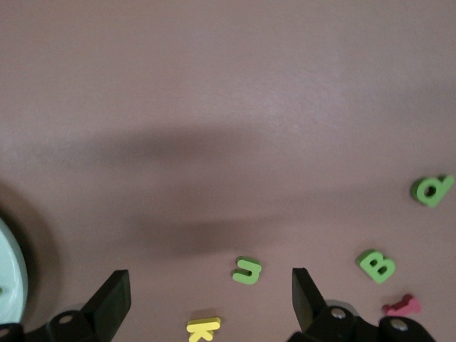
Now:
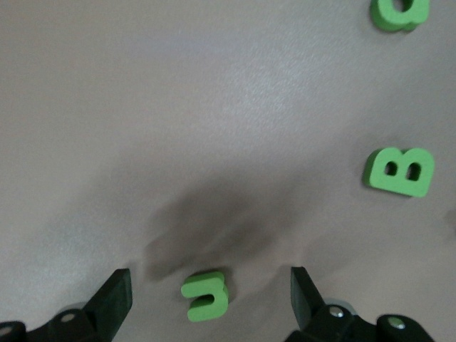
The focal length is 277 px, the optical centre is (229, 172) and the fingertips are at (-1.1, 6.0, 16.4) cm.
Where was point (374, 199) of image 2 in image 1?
[355, 271]
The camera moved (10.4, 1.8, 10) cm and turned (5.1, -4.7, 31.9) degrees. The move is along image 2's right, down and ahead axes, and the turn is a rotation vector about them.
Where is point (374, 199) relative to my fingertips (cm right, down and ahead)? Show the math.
In image 1: (355, 271)
Lens distortion: small
With the camera's turn undone = (355, 271) rotated by (-5.1, 4.7, -31.9) degrees = (430, 209)
Shift in x = 430 - 374 = 56 px
Pixels from centre = 430 - 229 = 201 px
Depth = (focal length × move right - pixels from centre × move ahead) / shift = (277 × 10.4 - 201 × 10) / 56 = (2880.8 - 2010) / 56 = 870.8 / 56 = 15.5 cm
Right of the camera = (x - centre x) × depth / focal length = (374 - 229) × 15.5 / 277 = 8.1 cm
Down from the camera = (y - centre y) × depth / focal length = (199 - 172) × 15.5 / 277 = 1.5 cm
From the fingertips = (right, down, depth) - fingertips = (8.1, 1.5, 15.5) - (-1.1, 6.0, 16.4) = (9.2, -4.5, -0.9) cm
Between the fingers? no
